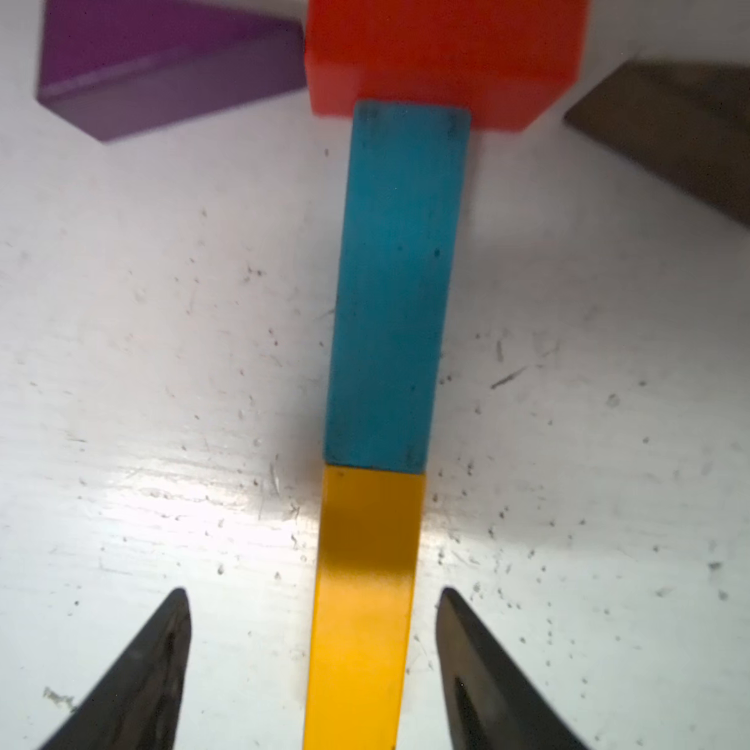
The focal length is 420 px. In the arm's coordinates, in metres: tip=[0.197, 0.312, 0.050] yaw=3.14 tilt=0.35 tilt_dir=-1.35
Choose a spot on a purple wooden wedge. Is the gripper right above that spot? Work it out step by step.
Purple wooden wedge: at (165, 65)
Where the gripper would land: (324, 545)
Error right in the picture ~ -0.037 m
Error up in the picture ~ 0.115 m
Picture right, in the arm's axes = (cos(yaw), sin(yaw)) = (cos(3.14), sin(3.14)) = (-1.000, 0.002)
Picture up, in the arm's axes = (-sin(yaw), cos(yaw)) = (-0.002, -1.000)
Move = error right * picture right + error up * picture up = -0.037 * (-1.000, 0.002) + 0.115 * (-0.002, -1.000) = (0.037, -0.115) m
Goal = tip + move = (0.197, 0.312) + (0.037, -0.115) = (0.234, 0.197) m
Length of the move = sqrt(0.037**2 + (-0.115)**2) = 0.121 m
Lined up (within 0.02 m)? 0.121 >= 0.02, so no
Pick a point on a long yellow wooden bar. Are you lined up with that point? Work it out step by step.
Long yellow wooden bar: at (367, 585)
Where the gripper would land: (324, 545)
Error right in the picture ~ 0.012 m
Error up in the picture ~ -0.011 m
Picture right, in the arm's axes = (cos(yaw), sin(yaw)) = (cos(3.14), sin(3.14)) = (-1.000, 0.002)
Picture up, in the arm's axes = (-sin(yaw), cos(yaw)) = (-0.002, -1.000)
Move = error right * picture right + error up * picture up = 0.012 * (-1.000, 0.002) + (-0.011) * (-0.002, -1.000) = (-0.012, 0.011) m
Goal = tip + move = (0.197, 0.312) + (-0.012, 0.011) = (0.185, 0.323) m
Length of the move = sqrt((-0.012)**2 + 0.011**2) = 0.016 m
Lined up (within 0.02 m)? 0.016 < 0.02, so yes
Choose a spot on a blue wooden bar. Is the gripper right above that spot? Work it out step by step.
Blue wooden bar: at (397, 286)
Where the gripper would land: (324, 545)
Error right in the picture ~ 0.018 m
Error up in the picture ~ 0.069 m
Picture right, in the arm's axes = (cos(yaw), sin(yaw)) = (cos(3.14), sin(3.14)) = (-1.000, 0.002)
Picture up, in the arm's axes = (-sin(yaw), cos(yaw)) = (-0.002, -1.000)
Move = error right * picture right + error up * picture up = 0.018 * (-1.000, 0.002) + 0.069 * (-0.002, -1.000) = (-0.018, -0.069) m
Goal = tip + move = (0.197, 0.312) + (-0.018, -0.069) = (0.179, 0.243) m
Length of the move = sqrt((-0.018)**2 + (-0.069)**2) = 0.071 m
Lined up (within 0.02 m)? 0.071 >= 0.02, so no
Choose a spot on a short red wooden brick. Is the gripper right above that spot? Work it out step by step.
Short red wooden brick: at (444, 52)
Where the gripper would land: (324, 545)
Error right in the picture ~ 0.025 m
Error up in the picture ~ 0.115 m
Picture right, in the arm's axes = (cos(yaw), sin(yaw)) = (cos(3.14), sin(3.14)) = (-1.000, 0.002)
Picture up, in the arm's axes = (-sin(yaw), cos(yaw)) = (-0.002, -1.000)
Move = error right * picture right + error up * picture up = 0.025 * (-1.000, 0.002) + 0.115 * (-0.002, -1.000) = (-0.025, -0.115) m
Goal = tip + move = (0.197, 0.312) + (-0.025, -0.115) = (0.172, 0.197) m
Length of the move = sqrt((-0.025)**2 + (-0.115)**2) = 0.118 m
Lined up (within 0.02 m)? 0.118 >= 0.02, so no
